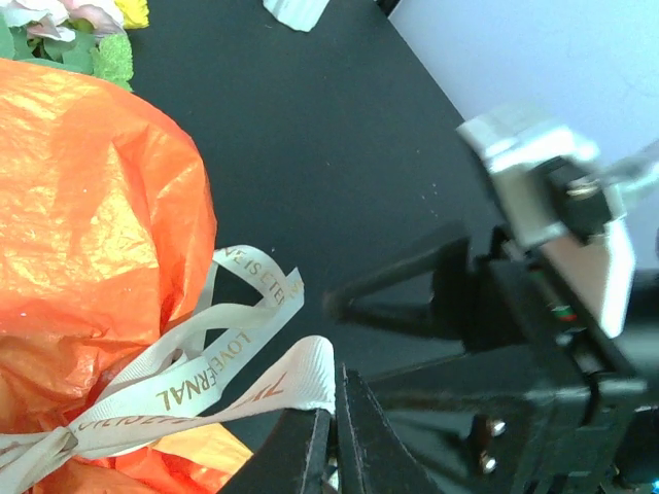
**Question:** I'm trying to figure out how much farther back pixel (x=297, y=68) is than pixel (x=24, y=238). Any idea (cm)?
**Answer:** It's 33.2 cm deeper.

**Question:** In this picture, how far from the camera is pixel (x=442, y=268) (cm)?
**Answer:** Estimated at 19.8 cm.

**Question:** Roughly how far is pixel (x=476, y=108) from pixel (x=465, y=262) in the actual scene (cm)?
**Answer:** Somewhere around 63.7 cm.

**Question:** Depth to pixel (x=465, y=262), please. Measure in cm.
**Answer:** Pixel (x=465, y=262) sits about 19.7 cm away.

